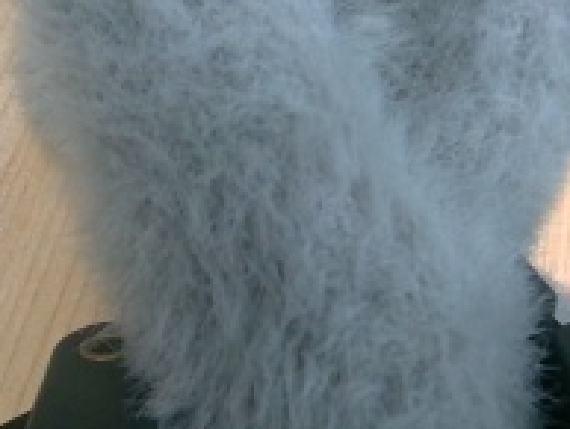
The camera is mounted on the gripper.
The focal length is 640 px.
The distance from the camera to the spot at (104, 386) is 7.2 cm.
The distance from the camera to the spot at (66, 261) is 11.2 cm.
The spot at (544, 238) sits 15.1 cm from the camera.
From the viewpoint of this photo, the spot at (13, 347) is 10.5 cm away.
